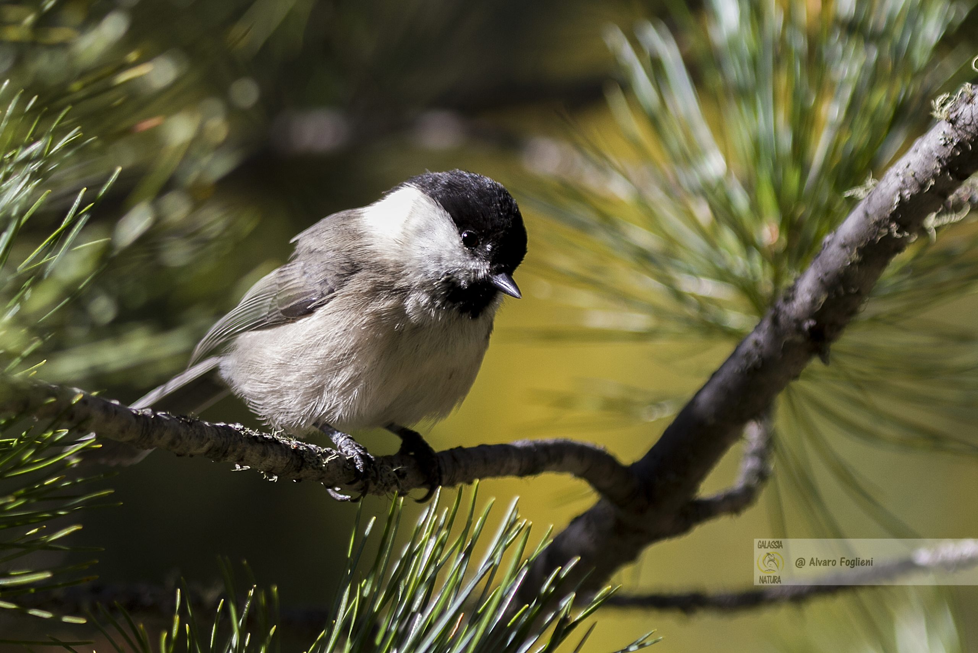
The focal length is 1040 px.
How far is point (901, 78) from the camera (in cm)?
18.1
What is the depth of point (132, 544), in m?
0.241
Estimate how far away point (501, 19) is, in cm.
28.0
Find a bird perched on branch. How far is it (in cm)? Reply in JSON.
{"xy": [367, 317], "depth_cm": 21.3}
